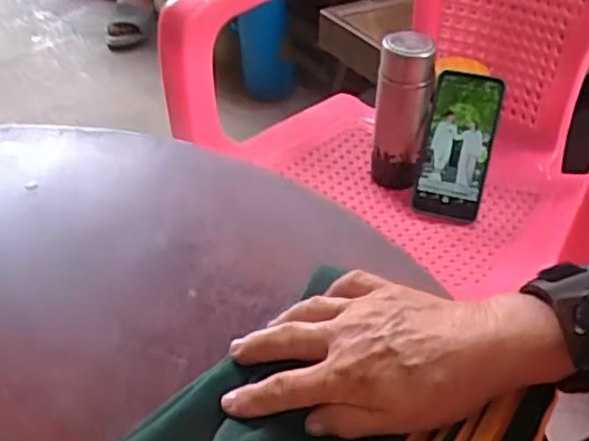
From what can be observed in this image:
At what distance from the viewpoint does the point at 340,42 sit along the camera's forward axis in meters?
1.214

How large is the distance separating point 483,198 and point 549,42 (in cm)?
19.8

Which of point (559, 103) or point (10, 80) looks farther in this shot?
point (10, 80)

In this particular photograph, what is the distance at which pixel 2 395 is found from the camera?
0.435m

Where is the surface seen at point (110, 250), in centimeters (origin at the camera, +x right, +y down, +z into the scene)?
(-13.5, 2.2, 52.6)

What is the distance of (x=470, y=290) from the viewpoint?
26.07 inches

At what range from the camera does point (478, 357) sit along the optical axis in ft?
1.092

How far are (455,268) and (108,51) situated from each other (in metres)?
1.241

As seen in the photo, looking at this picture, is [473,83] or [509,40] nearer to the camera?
[473,83]

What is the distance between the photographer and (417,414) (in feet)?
1.119

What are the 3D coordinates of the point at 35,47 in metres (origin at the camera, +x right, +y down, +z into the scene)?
(-0.624, -0.417, 1.739)

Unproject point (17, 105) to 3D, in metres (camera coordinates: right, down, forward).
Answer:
(-0.610, -0.253, 1.590)

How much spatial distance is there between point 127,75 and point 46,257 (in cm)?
116.1

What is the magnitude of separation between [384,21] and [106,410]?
103.8 centimetres

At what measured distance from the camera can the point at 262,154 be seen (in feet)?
2.744

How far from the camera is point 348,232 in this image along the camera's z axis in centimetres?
53.0

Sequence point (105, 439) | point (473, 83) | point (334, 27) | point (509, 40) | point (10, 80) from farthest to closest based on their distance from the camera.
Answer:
point (10, 80)
point (334, 27)
point (509, 40)
point (473, 83)
point (105, 439)

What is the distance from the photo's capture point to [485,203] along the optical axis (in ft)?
2.594

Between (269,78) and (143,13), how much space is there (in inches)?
16.61

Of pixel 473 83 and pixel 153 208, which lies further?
pixel 473 83

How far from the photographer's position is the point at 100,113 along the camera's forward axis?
1.539 metres

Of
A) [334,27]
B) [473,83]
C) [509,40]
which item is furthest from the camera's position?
[334,27]
